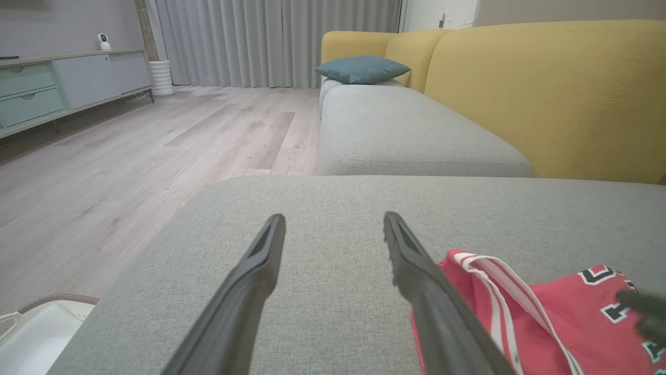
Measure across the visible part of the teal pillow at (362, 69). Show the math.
Real size ≈ 64.9 cm
Edge pixels: (315, 69), (410, 69)
Apparent size = 410 − 315 = 95 px
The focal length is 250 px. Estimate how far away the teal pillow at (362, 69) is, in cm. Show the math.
Depth = focal length × real size / apparent size = 250 × 64.9 / 95 = 170.8 cm
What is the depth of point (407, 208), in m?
0.364
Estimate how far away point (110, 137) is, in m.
1.661
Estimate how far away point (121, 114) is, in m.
2.126
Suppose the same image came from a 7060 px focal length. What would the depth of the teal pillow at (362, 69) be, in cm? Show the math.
Depth = focal length × real size / apparent size = 7060 × 64.9 / 95 = 4823.1 cm
